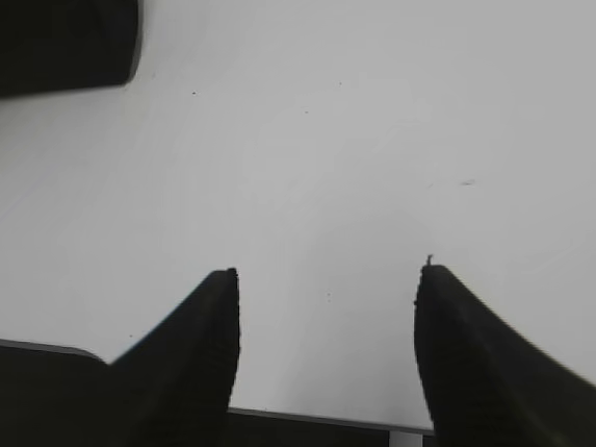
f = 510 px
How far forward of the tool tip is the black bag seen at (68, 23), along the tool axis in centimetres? 31.4 centimetres
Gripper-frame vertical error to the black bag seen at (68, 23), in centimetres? 3.6 centimetres up
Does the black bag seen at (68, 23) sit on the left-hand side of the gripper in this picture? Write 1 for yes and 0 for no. 1
